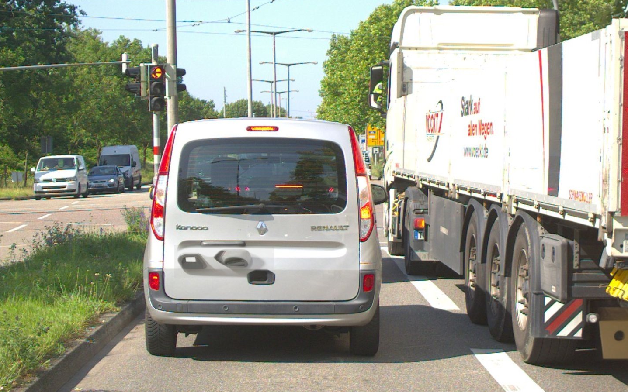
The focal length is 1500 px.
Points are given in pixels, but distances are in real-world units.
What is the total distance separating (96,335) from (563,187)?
166 inches

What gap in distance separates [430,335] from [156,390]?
382cm

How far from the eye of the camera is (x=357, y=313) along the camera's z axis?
10.7 m

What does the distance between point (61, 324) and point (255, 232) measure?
154 centimetres

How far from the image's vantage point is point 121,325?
481 inches

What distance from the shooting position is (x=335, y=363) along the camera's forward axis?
36.0ft

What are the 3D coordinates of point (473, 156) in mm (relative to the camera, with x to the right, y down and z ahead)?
(1488, -369, 14050)

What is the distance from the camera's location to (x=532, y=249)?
10.9 meters

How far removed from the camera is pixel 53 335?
920cm

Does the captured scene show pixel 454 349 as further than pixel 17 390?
Yes

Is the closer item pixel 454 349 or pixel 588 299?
pixel 588 299

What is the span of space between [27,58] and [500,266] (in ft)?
207

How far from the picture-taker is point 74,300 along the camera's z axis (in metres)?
12.2

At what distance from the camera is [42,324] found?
10.8 meters

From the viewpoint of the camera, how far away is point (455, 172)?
1531 centimetres

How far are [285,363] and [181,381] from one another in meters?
1.03

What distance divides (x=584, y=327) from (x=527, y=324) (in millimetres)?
957

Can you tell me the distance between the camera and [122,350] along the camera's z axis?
11.6m

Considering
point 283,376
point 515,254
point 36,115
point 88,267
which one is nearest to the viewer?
point 283,376

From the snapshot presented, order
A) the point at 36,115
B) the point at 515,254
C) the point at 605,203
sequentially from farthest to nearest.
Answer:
the point at 36,115, the point at 515,254, the point at 605,203

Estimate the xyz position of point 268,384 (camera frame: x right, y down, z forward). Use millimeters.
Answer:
(-305, 1246, 9982)

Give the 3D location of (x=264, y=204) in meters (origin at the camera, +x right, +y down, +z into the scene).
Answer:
(-0.35, 0.06, 10.63)

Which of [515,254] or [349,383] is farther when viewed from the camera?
[515,254]
